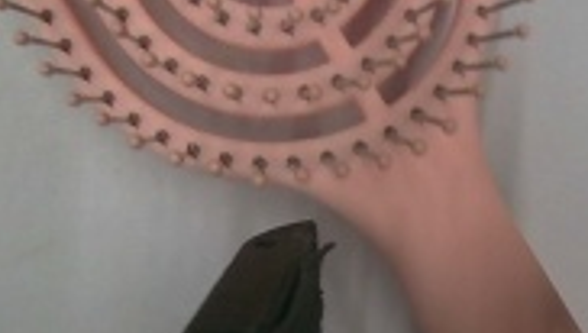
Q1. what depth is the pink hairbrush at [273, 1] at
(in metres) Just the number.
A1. 0.109

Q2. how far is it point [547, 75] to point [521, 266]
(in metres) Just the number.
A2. 0.038

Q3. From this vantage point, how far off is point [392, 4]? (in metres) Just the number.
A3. 0.106

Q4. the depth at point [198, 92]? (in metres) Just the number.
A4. 0.111

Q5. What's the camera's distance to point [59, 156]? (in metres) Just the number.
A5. 0.121

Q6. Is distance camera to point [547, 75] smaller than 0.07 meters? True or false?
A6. false

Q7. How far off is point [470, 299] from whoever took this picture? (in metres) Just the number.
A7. 0.104

